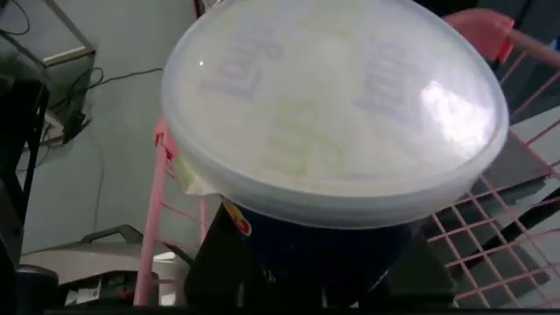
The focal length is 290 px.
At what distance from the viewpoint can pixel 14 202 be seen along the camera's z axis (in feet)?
1.309

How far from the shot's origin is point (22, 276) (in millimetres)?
397

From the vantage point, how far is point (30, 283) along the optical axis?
1.325 feet

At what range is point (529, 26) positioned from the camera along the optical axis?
288 millimetres

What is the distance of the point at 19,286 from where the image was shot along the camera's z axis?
1.280 feet

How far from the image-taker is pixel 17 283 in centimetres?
38.5
